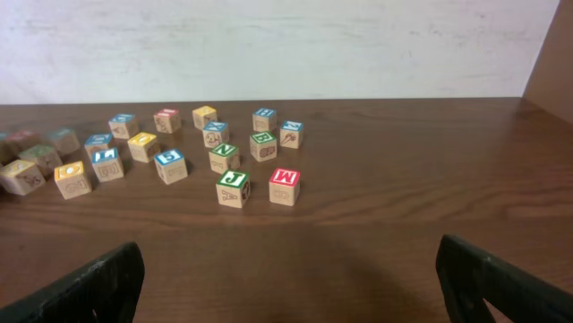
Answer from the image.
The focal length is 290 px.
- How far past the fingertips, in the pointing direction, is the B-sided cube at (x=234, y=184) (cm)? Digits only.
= 21.4
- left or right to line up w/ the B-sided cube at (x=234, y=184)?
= left
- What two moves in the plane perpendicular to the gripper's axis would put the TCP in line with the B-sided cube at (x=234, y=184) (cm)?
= left: 5.7, down: 9.0
